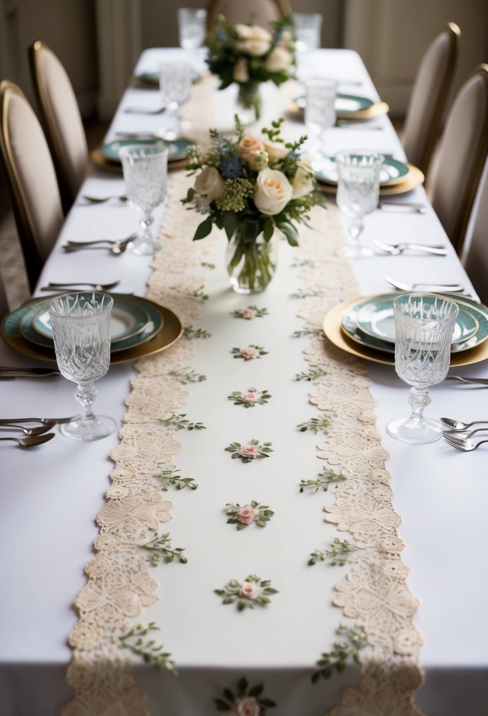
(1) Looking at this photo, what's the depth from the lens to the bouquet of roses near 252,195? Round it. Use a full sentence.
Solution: From the lens, the bouquet of roses near 252,195 is about 201 cm away.
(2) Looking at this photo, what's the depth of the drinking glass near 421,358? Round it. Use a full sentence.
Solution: From the lens, the drinking glass near 421,358 is about 171 cm away.
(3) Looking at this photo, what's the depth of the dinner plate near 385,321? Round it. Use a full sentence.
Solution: From the lens, the dinner plate near 385,321 is about 199 cm away.
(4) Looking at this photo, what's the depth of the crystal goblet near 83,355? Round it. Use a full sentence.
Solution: From the lens, the crystal goblet near 83,355 is about 170 cm away.
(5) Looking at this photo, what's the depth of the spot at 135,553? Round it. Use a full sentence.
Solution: From the lens, the spot at 135,553 is about 153 cm away.
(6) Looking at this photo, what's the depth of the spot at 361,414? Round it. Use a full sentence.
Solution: From the lens, the spot at 361,414 is about 179 cm away.
